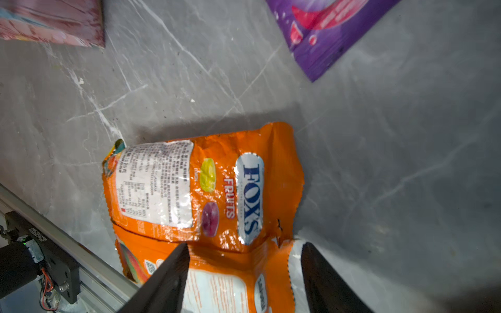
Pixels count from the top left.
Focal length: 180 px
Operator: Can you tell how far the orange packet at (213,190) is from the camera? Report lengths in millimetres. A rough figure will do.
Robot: The orange packet at (213,190) sits about 88 mm away.
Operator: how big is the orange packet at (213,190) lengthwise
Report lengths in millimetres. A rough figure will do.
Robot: About 127 mm, I think.
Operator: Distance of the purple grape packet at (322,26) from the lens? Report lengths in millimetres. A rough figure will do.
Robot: That's 79 mm.
